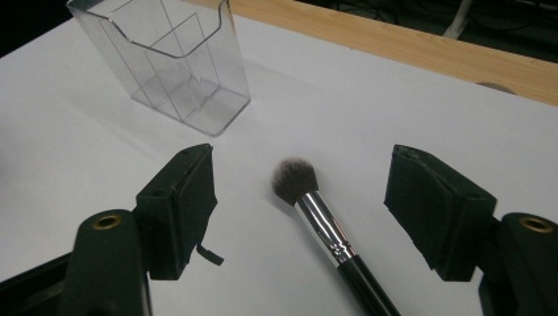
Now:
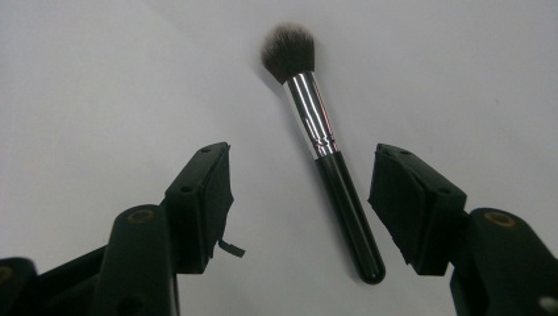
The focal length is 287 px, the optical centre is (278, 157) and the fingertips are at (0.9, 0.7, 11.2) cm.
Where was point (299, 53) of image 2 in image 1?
[303, 177]
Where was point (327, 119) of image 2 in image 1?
[339, 228]
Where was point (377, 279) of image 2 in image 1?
out of view
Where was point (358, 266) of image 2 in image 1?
out of view
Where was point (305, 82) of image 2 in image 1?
[313, 199]
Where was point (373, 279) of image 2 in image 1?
out of view
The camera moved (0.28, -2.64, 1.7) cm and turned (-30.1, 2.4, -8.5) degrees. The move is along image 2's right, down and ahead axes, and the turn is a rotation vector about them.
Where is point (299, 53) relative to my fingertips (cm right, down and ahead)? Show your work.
In image 1: (303, 177)
Lens distortion: small
Corrected for the turn = (303, 177) rotated by (30.1, -2.4, 8.5) degrees = (301, 20)
Shift in y = 20 - 53 = -33 px
Pixels from centre = 20 - 157 = -137 px
Depth = (focal length · move down - pixels from centre · move ahead) / shift = (287 · (-2.64) - (-137) · 1.7) / (-33) = (-757.68 - (-232.9)) / (-33) = -524.78 / (-33) = 15.9 cm
Right of the camera = (x - centre x) · depth / focal length = (299 - 278) · 15.9 / 287 = 1.2 cm
Down from the camera = (y - centre y) · depth / focal length = (53 - 157) · 15.9 / 287 = -5.8 cm
From the fingertips = (right, down, depth) - fingertips = (1.2, -5.8, 15.9) - (0.9, 0.7, 11.2) = (0.3, -6.5, 4.7) cm
Between the fingers? no
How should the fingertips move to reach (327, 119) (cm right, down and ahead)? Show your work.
In image 1: (339, 228)
Lens distortion: small
Corrected for the turn = (339, 228) rotated by (30.1, -2.4, 8.5) degrees = (327, 82)
Shift in y = 82 - 119 = -37 px
Pixels from centre = 82 - 157 = -75 px
Depth = (focal length · move down - pixels from centre · move ahead) / shift = (287 · (-2.64) - (-75) · 1.7) / (-37) = (-757.68 - (-127.5)) / (-37) = -630.18 / (-37) = 17.0 cm
Right of the camera = (x - centre x) · depth / focal length = (327 - 278) · 17.0 / 287 = 2.9 cm
Down from the camera = (y - centre y) · depth / focal length = (119 - 157) · 17.0 / 287 = -2.3 cm
From the fingertips = (right, down, depth) - fingertips = (2.9, -2.3, 17.0) - (0.9, 0.7, 11.2) = (2.0, -3.0, 5.8) cm
Between the fingers? no
